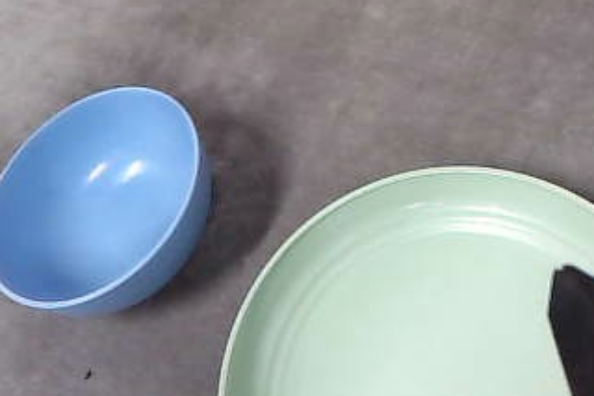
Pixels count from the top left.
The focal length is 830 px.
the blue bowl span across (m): 0.131
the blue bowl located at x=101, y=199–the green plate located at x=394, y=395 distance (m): 0.219
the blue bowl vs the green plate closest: green plate
